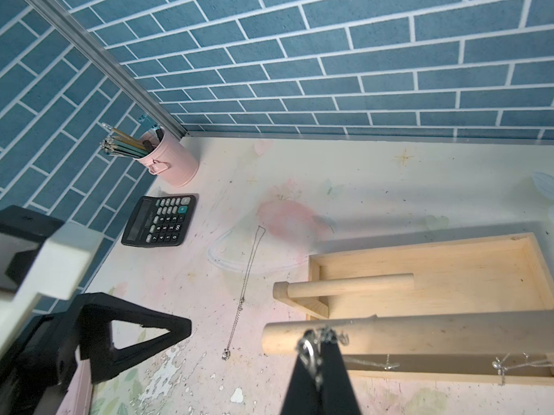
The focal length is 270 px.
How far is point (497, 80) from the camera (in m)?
0.394
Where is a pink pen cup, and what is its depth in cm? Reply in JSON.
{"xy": [169, 162], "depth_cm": 63.7}
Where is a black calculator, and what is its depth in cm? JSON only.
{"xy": [161, 216], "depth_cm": 63.0}
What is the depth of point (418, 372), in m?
0.328
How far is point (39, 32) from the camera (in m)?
0.568
